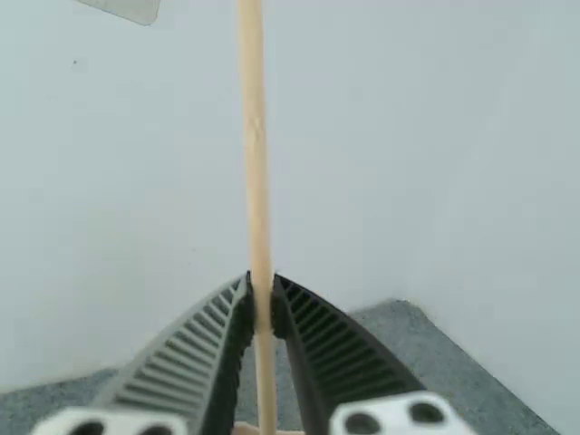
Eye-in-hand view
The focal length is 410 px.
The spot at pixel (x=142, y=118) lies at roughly 32 cm from the camera.
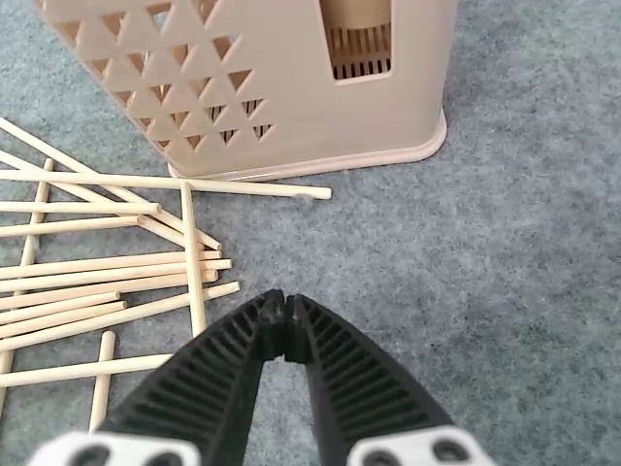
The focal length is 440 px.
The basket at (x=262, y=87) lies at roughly 17 cm from the camera.
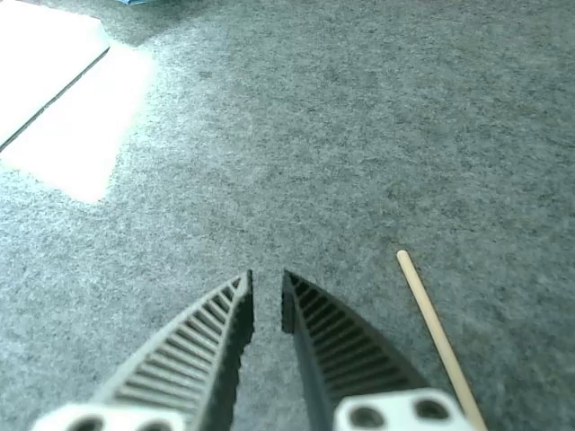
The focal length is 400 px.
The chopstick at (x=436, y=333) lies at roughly 18 cm from the camera.
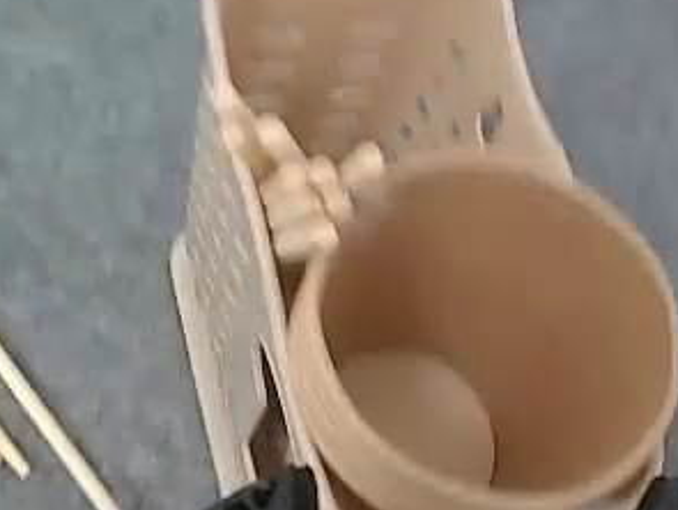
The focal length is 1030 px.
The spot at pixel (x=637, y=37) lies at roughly 48 cm from the camera.
